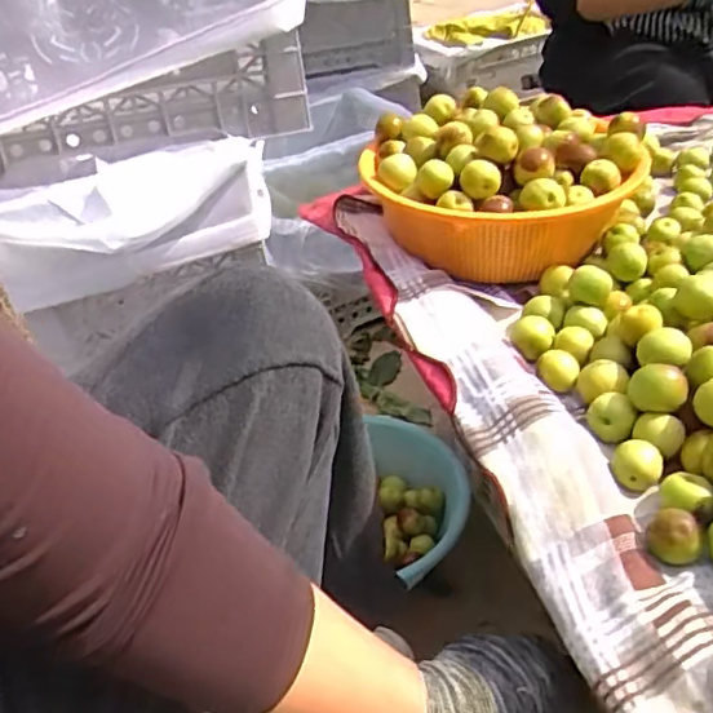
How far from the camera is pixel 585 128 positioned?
0.692 m

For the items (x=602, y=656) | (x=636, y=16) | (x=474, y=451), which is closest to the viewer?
(x=602, y=656)

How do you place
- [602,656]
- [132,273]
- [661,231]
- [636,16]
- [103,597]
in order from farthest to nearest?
[636,16], [132,273], [661,231], [602,656], [103,597]

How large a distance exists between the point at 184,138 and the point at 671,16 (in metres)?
0.698

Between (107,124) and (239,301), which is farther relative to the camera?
(107,124)

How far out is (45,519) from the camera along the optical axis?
262 millimetres

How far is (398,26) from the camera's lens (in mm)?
1792

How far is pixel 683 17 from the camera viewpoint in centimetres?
103.3

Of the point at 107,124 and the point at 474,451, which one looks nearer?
the point at 474,451

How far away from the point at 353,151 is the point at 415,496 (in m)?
0.684

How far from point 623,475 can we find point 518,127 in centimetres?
34.5

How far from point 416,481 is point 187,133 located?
0.496 metres

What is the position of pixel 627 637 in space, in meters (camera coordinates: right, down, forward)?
(0.145, 0.151, 0.399)

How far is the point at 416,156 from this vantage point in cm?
70.2

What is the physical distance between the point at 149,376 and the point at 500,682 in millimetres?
276

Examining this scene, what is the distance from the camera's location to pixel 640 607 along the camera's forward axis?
0.405 m

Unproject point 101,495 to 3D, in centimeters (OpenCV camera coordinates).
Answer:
(-9.8, 5.4, 28.7)

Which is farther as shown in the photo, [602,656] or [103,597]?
[602,656]

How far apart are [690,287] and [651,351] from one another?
0.206 feet

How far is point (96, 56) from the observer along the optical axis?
0.746 meters

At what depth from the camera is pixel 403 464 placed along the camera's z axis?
956 mm

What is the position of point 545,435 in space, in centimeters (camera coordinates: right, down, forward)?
(12.5, 5.3, 49.3)

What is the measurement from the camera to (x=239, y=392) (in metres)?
0.426
